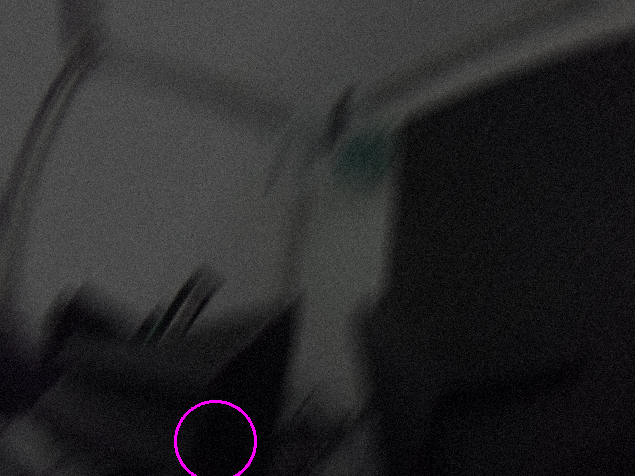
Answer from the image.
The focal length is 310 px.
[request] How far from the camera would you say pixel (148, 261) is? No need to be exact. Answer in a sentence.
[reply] Looking through the camera, pixel (148, 261) is about 680mm away.
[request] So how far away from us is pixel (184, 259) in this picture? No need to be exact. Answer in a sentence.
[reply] Judging by eye, pixel (184, 259) is 730mm from the camera.
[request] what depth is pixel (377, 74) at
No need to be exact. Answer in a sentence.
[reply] The depth of pixel (377, 74) is 643mm.
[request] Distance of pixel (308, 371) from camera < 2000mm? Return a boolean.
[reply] true
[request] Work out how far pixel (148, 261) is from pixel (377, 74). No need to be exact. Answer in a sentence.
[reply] The 3D distance between pixel (148, 261) and pixel (377, 74) comes to 706mm.
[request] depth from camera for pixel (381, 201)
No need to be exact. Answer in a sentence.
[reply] Pixel (381, 201) sits 626mm from the camera.
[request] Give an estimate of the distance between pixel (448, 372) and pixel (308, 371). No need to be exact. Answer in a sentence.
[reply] The estimated distance from pixel (308, 371) to pixel (448, 372) is 725mm.
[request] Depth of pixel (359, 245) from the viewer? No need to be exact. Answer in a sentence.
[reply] The camera depth at pixel (359, 245) is 655mm.
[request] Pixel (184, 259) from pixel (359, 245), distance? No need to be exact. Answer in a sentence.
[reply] The straight-line distance between pixel (184, 259) and pixel (359, 245) is 431mm.
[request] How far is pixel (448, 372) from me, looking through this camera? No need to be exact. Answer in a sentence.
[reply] Pixel (448, 372) is at a depth of 39mm.
